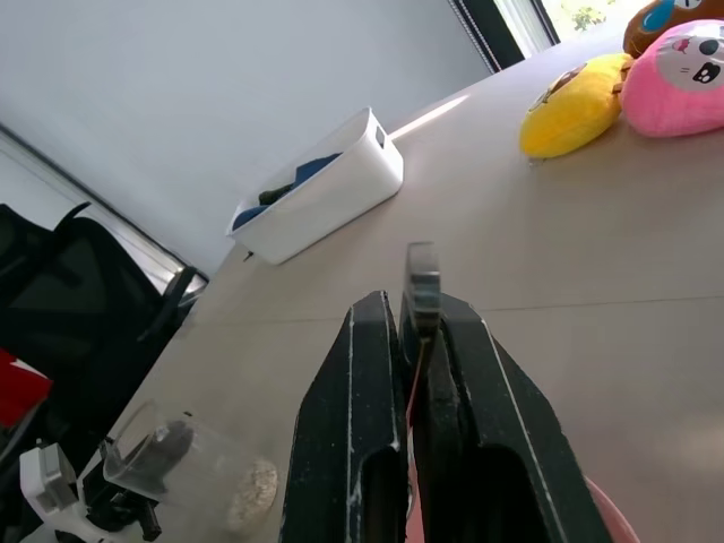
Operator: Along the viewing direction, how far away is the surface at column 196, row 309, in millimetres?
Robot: The surface at column 196, row 309 sits about 792mm away.
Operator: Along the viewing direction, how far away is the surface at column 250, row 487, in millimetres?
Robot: The surface at column 250, row 487 sits about 339mm away.
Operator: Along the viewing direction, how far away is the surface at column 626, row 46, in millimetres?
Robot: The surface at column 626, row 46 sits about 332mm away.
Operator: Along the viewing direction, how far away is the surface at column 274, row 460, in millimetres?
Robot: The surface at column 274, row 460 sits about 360mm away.
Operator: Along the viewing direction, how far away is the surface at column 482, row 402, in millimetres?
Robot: The surface at column 482, row 402 sits about 61mm away.
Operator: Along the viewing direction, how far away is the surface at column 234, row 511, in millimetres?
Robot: The surface at column 234, row 511 sits about 333mm away.
